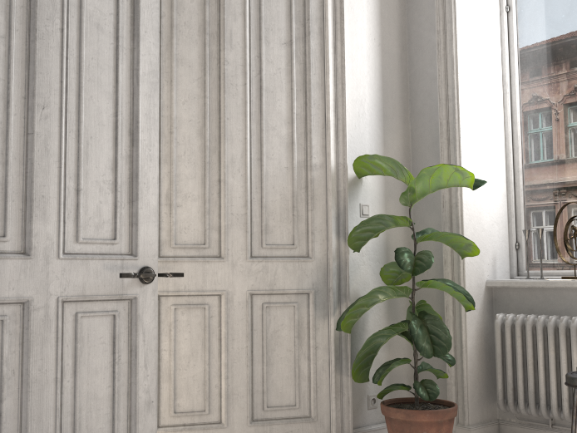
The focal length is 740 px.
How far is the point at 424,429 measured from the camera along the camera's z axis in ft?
12.1

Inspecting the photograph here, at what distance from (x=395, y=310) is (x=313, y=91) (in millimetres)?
1367

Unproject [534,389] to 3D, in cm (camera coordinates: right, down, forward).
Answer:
(131, 92, 401)

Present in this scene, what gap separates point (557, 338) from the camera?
3966mm

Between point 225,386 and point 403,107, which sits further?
point 403,107

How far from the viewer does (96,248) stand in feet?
10.4

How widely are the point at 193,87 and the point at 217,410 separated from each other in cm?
169

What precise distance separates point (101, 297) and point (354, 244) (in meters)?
1.46

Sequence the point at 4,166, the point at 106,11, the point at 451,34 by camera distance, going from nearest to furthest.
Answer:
the point at 4,166 → the point at 106,11 → the point at 451,34

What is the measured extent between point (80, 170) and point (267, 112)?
1247 millimetres

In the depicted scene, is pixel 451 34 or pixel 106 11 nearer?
pixel 106 11

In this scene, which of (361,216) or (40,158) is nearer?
(40,158)

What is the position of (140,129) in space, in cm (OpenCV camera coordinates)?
(-67, -40, 331)

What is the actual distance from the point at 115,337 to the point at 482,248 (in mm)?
2257

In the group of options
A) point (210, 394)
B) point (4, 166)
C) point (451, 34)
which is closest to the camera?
point (4, 166)

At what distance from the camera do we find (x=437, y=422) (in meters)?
3.70

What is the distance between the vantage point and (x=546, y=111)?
4461 mm

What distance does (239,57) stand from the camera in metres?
3.97

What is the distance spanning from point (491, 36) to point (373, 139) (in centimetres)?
103

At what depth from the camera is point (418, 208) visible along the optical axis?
4.51 metres

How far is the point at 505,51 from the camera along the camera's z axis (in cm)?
463

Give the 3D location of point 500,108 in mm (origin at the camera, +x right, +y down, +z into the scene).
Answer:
(1306, -669, 4600)

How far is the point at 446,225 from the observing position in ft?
14.1
